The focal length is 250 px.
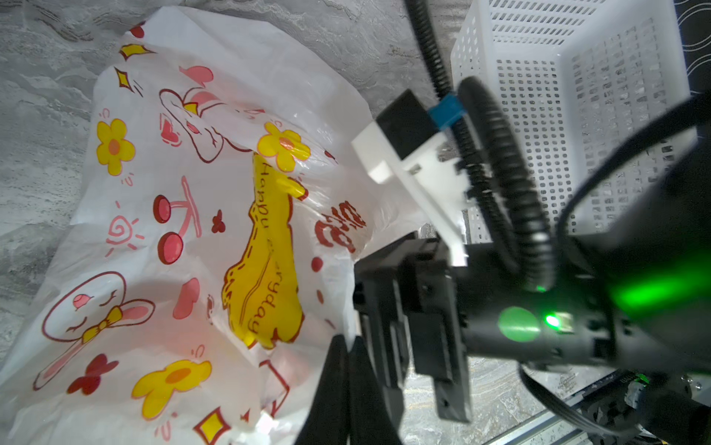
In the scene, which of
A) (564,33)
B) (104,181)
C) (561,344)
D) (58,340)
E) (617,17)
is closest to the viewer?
(561,344)

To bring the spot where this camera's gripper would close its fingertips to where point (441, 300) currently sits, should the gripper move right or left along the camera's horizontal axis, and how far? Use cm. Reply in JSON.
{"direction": "right", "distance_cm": 4.1}

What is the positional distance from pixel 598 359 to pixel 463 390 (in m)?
0.065

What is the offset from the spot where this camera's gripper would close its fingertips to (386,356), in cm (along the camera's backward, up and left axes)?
(-2.8, -1.7, -1.8)

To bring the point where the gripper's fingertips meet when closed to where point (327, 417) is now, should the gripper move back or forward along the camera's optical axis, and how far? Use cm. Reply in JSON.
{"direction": "back", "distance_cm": 3.5}

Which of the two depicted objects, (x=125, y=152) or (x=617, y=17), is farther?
(x=617, y=17)

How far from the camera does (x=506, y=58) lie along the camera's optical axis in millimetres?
359

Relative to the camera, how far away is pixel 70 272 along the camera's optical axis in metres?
0.197

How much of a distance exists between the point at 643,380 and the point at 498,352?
46.6cm

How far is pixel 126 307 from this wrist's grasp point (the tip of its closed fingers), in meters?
0.210

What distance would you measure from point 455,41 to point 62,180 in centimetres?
48.4

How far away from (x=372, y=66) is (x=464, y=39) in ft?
0.379

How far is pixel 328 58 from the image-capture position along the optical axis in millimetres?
306

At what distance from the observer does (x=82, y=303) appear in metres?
0.189

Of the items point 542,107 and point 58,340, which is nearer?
point 58,340

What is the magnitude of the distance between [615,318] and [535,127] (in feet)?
1.112

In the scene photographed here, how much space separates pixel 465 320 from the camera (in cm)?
12.4

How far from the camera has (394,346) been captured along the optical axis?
123mm

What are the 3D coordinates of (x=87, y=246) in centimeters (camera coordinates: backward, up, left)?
(-20.6, -2.8, 21.8)

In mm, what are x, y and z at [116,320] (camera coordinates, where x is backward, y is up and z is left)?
(-195, -81, 184)

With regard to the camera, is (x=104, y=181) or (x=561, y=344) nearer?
(x=561, y=344)

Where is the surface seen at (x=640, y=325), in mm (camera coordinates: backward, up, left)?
(-104, -45, -121)

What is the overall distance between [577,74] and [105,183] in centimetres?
58.5

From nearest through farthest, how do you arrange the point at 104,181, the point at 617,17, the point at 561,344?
the point at 561,344 → the point at 104,181 → the point at 617,17

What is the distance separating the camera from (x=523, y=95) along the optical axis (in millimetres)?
365

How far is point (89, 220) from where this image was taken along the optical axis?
0.678 ft

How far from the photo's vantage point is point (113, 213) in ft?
0.684
